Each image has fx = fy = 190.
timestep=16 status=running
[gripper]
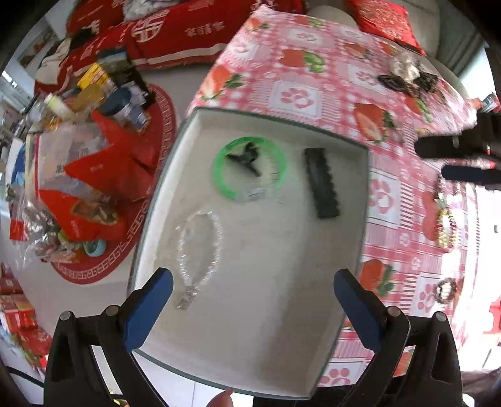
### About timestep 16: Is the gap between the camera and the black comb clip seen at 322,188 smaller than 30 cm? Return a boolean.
True

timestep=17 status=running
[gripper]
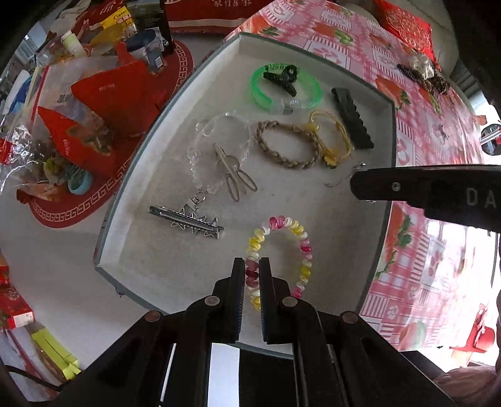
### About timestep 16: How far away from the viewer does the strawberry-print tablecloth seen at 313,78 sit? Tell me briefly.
It's about 24.9 cm away.

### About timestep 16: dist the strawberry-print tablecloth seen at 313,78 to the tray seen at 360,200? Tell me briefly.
It comes to 21.7 cm.

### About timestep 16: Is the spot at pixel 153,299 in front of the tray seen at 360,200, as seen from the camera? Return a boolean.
True

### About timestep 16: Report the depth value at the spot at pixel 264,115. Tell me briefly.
Around 19.3 cm.

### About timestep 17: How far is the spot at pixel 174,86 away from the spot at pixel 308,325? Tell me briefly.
Estimated: 55.2 cm.

